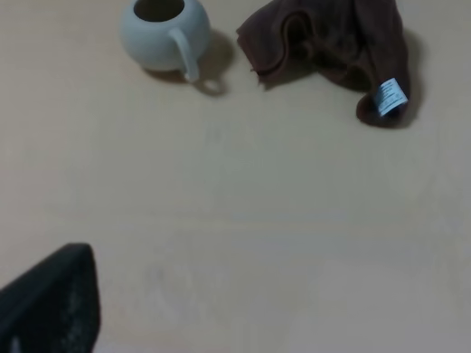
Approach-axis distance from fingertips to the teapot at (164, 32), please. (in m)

0.411 m

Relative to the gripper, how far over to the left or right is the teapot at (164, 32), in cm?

10.7 cm left

